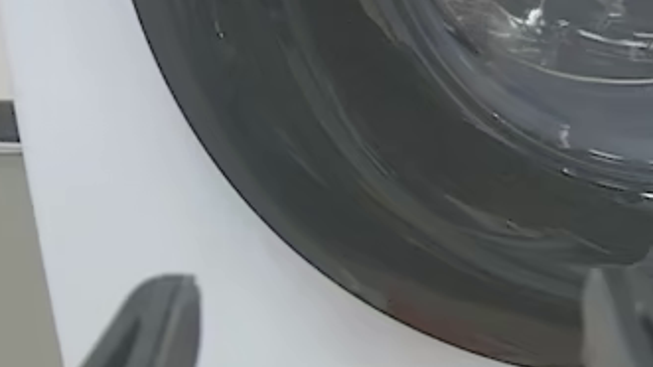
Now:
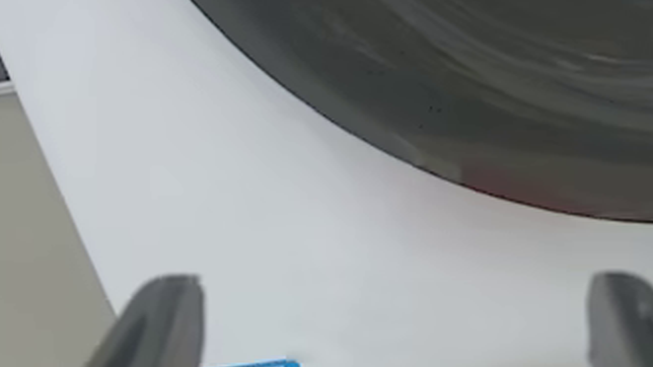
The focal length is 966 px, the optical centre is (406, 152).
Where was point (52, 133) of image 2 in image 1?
[50, 217]
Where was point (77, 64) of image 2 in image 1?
[86, 165]
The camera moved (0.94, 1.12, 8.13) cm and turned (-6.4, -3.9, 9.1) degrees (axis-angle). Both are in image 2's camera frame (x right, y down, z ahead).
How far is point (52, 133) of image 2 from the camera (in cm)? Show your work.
Match in image 1: (50, 217)
Lens distortion: small
Corrected for the turn = (50, 217) rotated by (6.4, 3.9, -9.1) degrees = (130, 158)
Disparity in x = 130 - 52 = 78 px
Pixels from centre = 130 - 406 = -276 px
Depth = (focal length * move right - pixels from centre * move ahead) / disparity = (966 * 0.94 - (-276) * 8.13) / 78 = (908.04 - (-2243.88)) / 78 = 3151.92 / 78 = 40.4 cm
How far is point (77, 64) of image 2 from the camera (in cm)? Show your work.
Match in image 1: (86, 165)
Lens distortion: small
Corrected for the turn = (86, 165) rotated by (6.4, 3.9, -9.1) degrees = (154, 103)
Disparity in x = 154 - 77 = 77 px
Pixels from centre = 154 - 406 = -252 px
Depth = (focal length * move right - pixels from centre * move ahead) / disparity = (966 * 0.94 - (-252) * 8.13) / 77 = (908.04 - (-2048.76)) / 77 = 2956.8 / 77 = 38.4 cm
